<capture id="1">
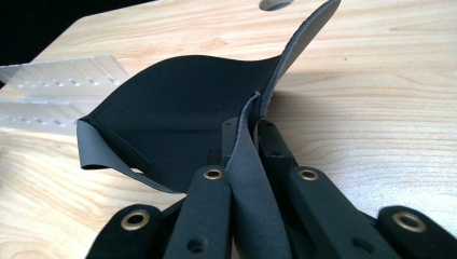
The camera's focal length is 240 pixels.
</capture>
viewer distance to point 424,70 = 18 centimetres
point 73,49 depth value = 48 centimetres
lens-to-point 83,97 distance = 33 centimetres
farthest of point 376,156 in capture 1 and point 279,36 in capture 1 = point 279,36 in capture 1
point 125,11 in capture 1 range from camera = 51 centimetres
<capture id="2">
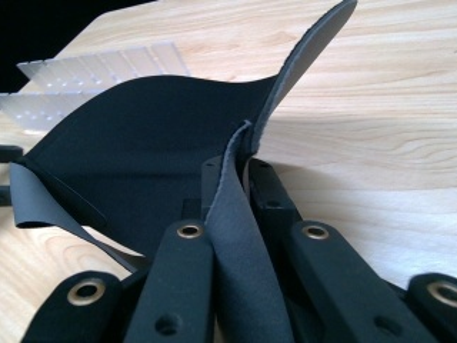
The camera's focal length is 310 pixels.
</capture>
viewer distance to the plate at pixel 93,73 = 36 centimetres
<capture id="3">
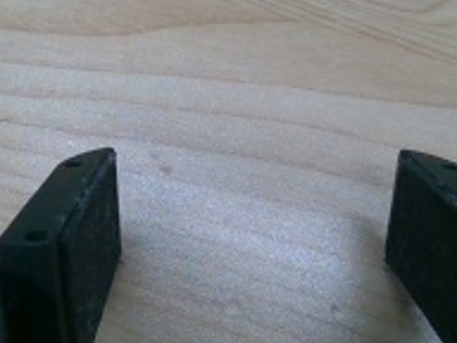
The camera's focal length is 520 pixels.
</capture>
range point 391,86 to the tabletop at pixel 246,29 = 4 centimetres
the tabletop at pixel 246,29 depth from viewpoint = 14 centimetres
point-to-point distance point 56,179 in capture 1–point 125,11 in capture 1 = 41 centimetres
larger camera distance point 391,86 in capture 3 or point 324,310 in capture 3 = point 391,86 in capture 3
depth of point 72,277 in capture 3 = 7 centimetres
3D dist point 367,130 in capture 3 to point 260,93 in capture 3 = 3 centimetres
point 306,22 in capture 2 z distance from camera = 34 centimetres
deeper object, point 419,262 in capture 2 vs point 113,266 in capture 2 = point 113,266 in capture 2
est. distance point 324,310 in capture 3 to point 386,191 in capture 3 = 3 centimetres
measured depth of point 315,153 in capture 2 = 23 centimetres
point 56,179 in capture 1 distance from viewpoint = 25 centimetres
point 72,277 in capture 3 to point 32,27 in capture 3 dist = 9 centimetres
